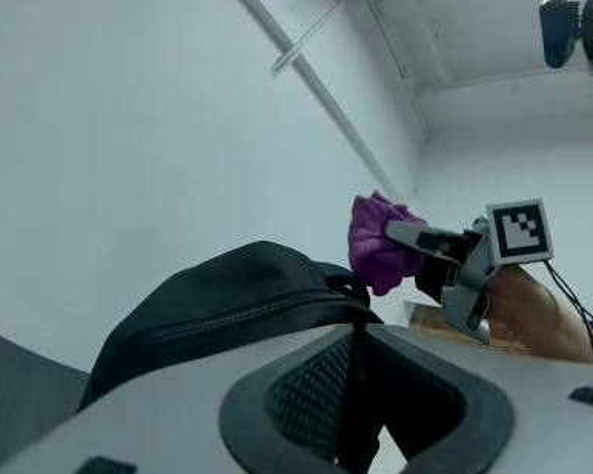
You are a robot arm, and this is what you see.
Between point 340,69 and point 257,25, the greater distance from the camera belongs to point 340,69.
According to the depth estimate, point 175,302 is 0.18 meters from the camera.
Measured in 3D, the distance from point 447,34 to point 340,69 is 1.14 meters.
